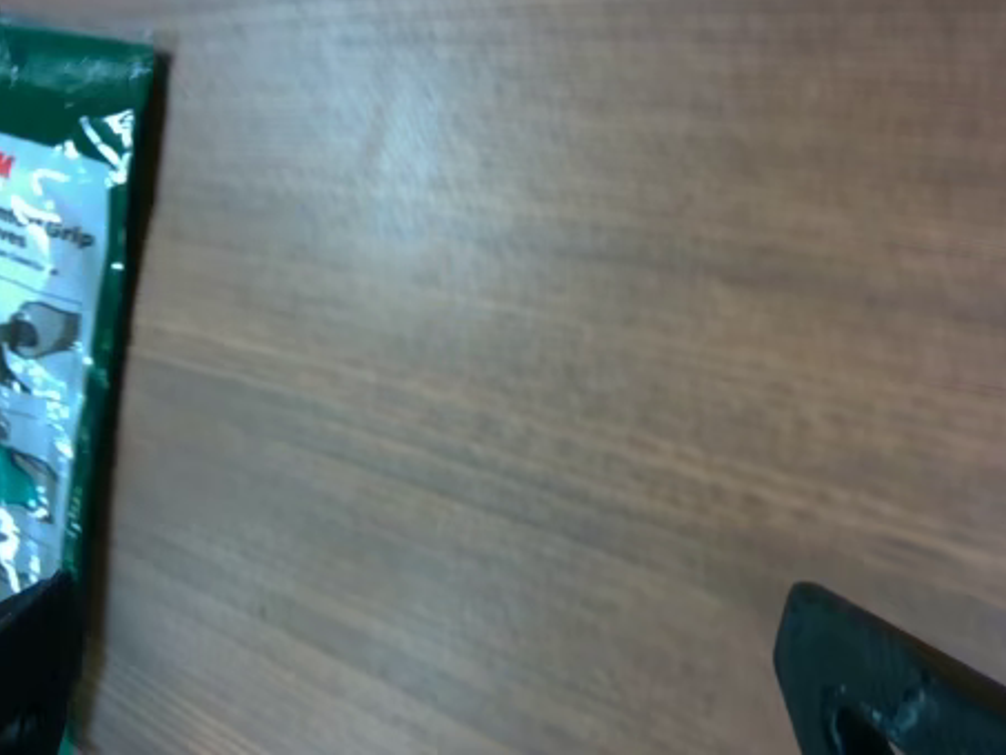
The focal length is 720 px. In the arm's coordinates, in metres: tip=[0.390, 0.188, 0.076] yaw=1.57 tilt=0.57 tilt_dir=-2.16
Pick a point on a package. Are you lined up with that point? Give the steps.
Package: pixel (25, 101)
Going straight down, the gripper lands at: (604, 459)
Offset right in the picture ≈ -0.210 m
Offset up in the picture ≈ 0.103 m
Picture right, in the arm's axes = (cos(yaw), sin(yaw)) = (cos(1.57), sin(1.57)) = (0.001, 1.000)
Picture up, in the arm's axes = (-sin(yaw), cos(yaw)) = (-1.000, 0.001)
Move = offset right × picture right + offset up × picture up = -0.210 × (0.001, 1.000) + 0.103 × (-1.000, 0.001) = (-0.103, -0.210) m
Target = tip + move = (0.390, 0.188) + (-0.103, -0.210) = (0.287, -0.022) m
Distance to move = √((-0.103)² + (-0.210)²) = 0.234 m
Lined up (within 0.02 m)? 0.234 ≥ 0.02, so no
